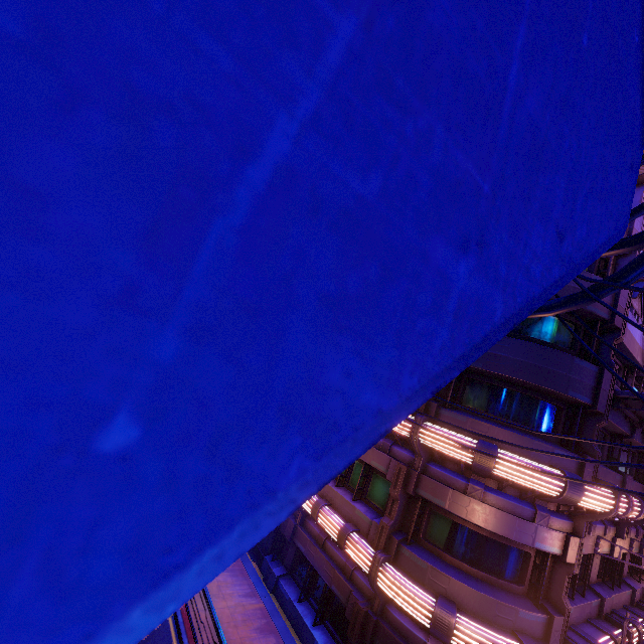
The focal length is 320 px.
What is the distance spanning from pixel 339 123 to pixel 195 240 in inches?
15.4

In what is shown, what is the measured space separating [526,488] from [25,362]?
492 inches

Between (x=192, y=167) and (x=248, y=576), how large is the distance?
1899cm

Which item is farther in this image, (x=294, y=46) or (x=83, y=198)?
(x=294, y=46)

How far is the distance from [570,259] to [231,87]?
143 centimetres

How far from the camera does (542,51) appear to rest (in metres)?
1.11

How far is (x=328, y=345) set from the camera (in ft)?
2.21

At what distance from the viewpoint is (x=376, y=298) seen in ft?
2.43

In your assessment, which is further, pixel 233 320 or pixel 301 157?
pixel 301 157

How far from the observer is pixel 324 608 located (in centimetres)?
1259

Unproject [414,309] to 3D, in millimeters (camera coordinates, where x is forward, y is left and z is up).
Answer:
(815, -233, 32)

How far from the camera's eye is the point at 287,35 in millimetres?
584

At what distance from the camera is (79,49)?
0.42 m

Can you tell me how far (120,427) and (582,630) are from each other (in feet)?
55.0

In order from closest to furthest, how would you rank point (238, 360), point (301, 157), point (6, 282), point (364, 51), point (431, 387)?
point (6, 282) < point (238, 360) < point (301, 157) < point (364, 51) < point (431, 387)

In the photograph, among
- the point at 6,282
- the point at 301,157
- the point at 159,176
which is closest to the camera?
the point at 6,282

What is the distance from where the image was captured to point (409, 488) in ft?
36.5

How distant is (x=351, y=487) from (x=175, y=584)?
597 inches

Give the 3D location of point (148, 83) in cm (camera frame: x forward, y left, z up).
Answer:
(47, 25, 35)

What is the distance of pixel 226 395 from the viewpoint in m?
0.56

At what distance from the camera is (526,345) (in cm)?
1077

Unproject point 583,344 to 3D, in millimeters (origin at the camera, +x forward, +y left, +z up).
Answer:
(3762, -3051, -264)

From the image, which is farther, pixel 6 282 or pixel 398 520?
pixel 398 520
